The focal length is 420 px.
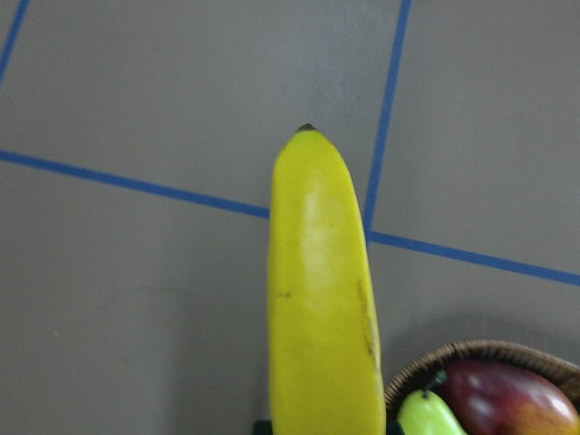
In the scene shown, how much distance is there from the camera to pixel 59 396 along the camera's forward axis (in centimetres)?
39.5

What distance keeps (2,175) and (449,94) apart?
476mm

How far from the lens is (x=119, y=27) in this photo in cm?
46.2

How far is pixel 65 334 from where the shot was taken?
0.405 m

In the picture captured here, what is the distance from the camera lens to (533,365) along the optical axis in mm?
346

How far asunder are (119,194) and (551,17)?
495 millimetres

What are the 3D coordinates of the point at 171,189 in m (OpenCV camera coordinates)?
(-0.121, -0.027, 0.427)

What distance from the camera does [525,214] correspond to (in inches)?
16.16

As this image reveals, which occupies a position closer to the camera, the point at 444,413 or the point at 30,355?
the point at 444,413

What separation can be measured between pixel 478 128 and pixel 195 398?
0.385 m

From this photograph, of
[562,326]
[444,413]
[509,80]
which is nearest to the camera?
[444,413]

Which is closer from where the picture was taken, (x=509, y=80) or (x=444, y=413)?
(x=444, y=413)

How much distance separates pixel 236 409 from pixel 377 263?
0.190m

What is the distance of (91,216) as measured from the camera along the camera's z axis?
1.395 ft

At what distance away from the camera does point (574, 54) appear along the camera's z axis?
438 millimetres

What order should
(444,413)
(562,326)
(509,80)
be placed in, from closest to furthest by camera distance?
(444,413), (562,326), (509,80)

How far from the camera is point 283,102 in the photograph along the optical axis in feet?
1.444

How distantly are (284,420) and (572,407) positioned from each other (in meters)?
0.310

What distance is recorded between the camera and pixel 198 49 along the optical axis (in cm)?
45.4

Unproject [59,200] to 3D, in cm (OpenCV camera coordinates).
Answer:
(-23.7, -1.6, 42.9)

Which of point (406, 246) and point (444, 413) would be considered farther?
point (406, 246)

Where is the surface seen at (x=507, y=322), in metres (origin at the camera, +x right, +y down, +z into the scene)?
(0.204, 0.100, 0.393)

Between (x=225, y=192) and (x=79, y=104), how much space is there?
18.8 cm
